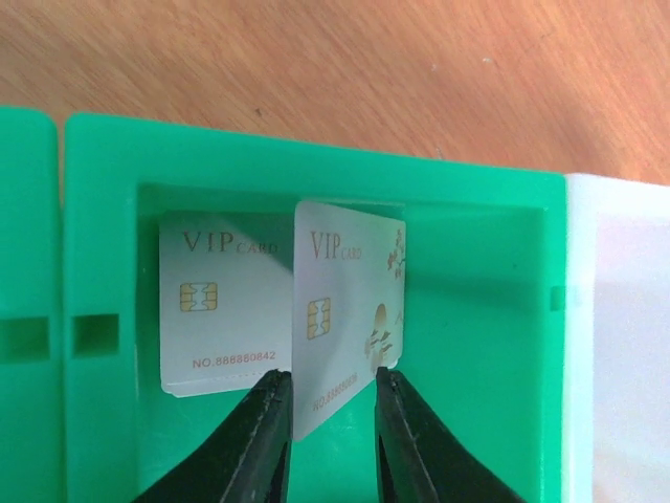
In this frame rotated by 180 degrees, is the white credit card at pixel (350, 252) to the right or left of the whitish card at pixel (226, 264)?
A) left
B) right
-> A
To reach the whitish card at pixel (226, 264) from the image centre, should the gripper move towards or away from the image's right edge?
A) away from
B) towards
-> A
